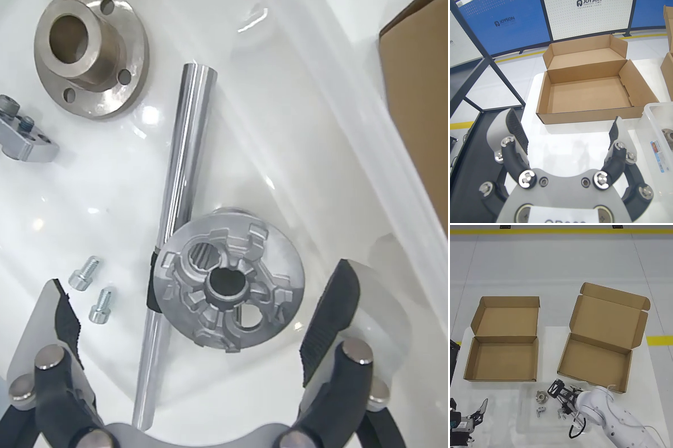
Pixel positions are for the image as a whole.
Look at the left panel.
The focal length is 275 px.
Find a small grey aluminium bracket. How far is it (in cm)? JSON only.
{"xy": [4, 131], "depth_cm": 13.8}
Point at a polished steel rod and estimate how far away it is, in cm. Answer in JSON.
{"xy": [182, 190], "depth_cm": 15.3}
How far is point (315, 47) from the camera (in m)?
0.125
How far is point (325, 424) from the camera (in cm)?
6.3
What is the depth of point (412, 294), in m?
0.157
